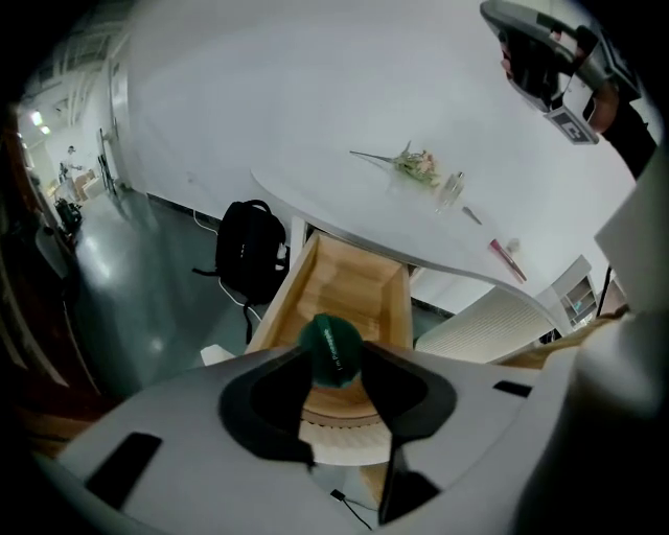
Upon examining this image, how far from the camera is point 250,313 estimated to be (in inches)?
34.56

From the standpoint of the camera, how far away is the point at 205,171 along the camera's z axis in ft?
2.669

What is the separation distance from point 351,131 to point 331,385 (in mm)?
745

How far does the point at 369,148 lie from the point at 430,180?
27.0 centimetres

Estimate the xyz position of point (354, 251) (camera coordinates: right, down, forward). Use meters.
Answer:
(0.054, -0.038, 0.383)

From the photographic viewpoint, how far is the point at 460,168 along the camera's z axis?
1.508ft

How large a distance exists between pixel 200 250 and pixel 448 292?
1.941 m

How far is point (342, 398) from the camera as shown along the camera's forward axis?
0.247 m

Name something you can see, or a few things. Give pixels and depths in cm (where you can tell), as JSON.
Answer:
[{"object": "pink stick", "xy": [508, 259]}, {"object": "small clear bottle", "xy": [452, 189]}, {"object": "open wooden drawer", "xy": [351, 281], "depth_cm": 41.6}, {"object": "black backpack", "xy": [251, 252], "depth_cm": 69.1}, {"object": "white table", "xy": [345, 225]}, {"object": "flower sprig", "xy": [416, 165], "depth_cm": 43.5}]

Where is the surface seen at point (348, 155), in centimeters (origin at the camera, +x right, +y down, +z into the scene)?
(5.4, -38.4, 47.3)

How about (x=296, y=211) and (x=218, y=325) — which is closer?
(x=296, y=211)

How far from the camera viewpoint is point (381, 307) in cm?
38.4

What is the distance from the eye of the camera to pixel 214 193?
927 mm

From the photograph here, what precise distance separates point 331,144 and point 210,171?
2.821 feet

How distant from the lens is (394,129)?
1.490 ft

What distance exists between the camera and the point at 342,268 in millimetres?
429

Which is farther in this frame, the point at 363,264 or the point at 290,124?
the point at 290,124

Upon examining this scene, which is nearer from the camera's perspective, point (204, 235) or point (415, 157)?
point (415, 157)
